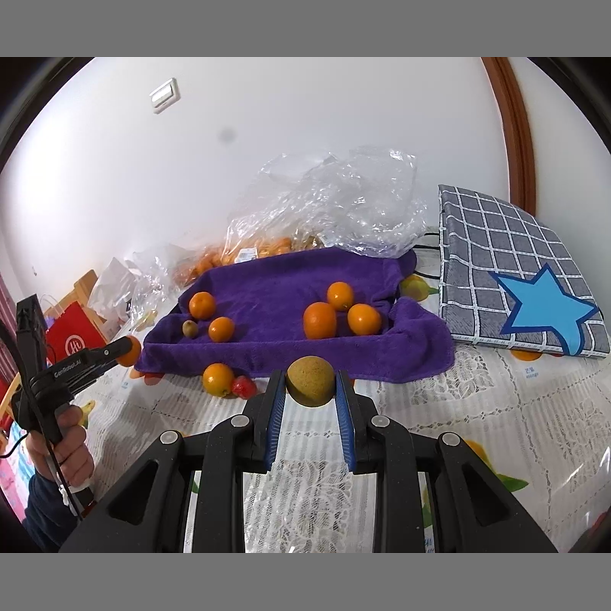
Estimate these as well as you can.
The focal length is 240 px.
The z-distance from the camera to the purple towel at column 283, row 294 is 340 mm.
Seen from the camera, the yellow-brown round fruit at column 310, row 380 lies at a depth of 112 mm.
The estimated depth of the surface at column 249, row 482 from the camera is 142 mm.
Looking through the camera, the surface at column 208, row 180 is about 470 mm away.
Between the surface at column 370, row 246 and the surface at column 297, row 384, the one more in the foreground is the surface at column 297, row 384.
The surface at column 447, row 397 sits 159 mm from the camera.
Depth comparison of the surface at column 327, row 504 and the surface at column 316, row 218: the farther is the surface at column 316, row 218.
